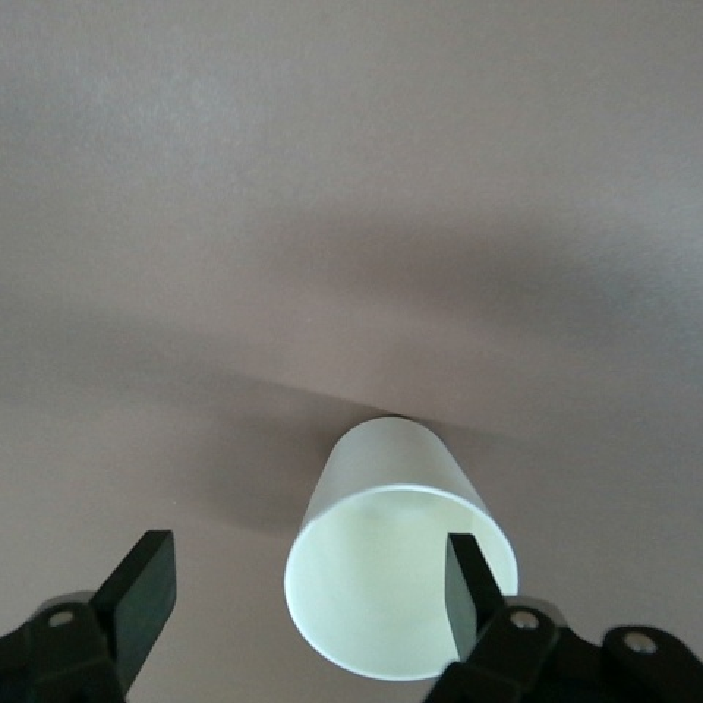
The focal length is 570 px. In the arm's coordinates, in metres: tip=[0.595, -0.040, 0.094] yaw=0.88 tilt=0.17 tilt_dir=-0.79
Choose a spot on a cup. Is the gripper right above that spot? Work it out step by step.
Cup: at (384, 608)
Going straight down, the gripper lands at: (315, 518)
Gap right in the picture ≈ 0.024 m
Gap up in the picture ≈ -0.046 m
Picture right, in the arm's axes = (cos(yaw), sin(yaw)) = (cos(0.88), sin(0.88)) = (0.637, 0.771)
Picture up, in the arm's axes = (-sin(yaw), cos(yaw)) = (-0.771, 0.637)
Move = gap right × picture right + gap up × picture up = 0.024 × (0.637, 0.771) + (-0.046) × (-0.771, 0.637) = (0.051, -0.011) m
Target = tip + move = (0.595, -0.040) + (0.051, -0.011) = (0.646, -0.051) m
Distance to move = √(0.051² + (-0.011)²) = 0.052 m
Lined up (within 0.02 m)? 0.052 ≥ 0.02, so no
